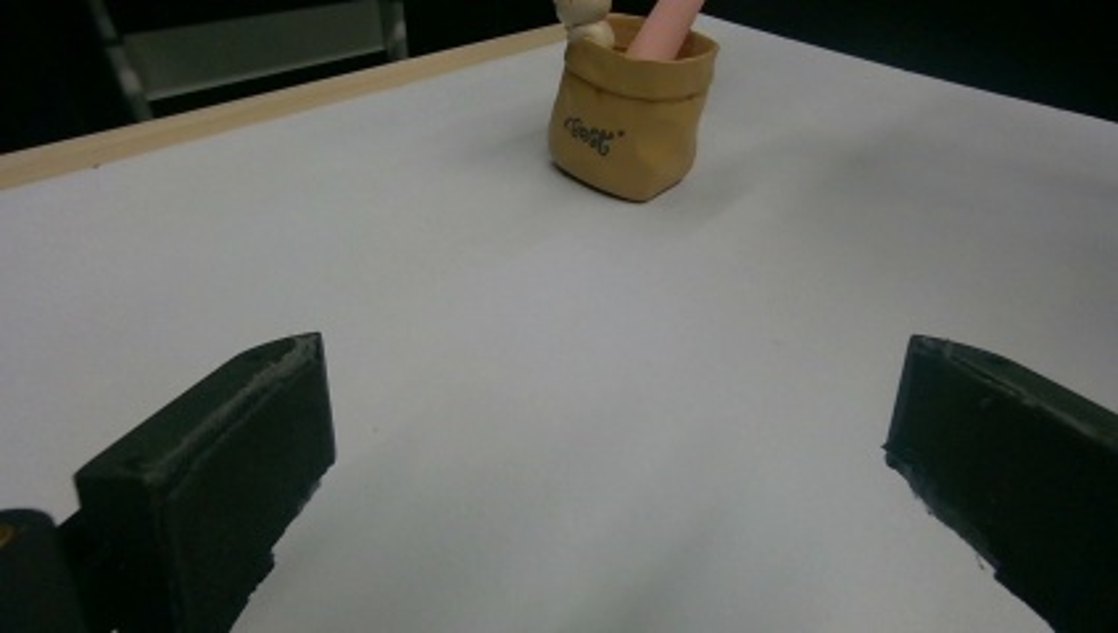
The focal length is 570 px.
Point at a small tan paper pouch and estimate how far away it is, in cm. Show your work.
Location: (623, 130)
Opposite edges: (559, 92), (698, 122)
Span in pixels = sqrt((698 - 559)**2 + (122 - 92)**2) = 142 px
Actual span ~ 7.6 cm
Depth = focal length * actual span / span in pixels = 570 * 7.6 / 142 = 30.5 cm
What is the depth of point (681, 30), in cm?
29.0
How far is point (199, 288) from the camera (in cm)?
24.1
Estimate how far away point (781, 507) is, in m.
0.18
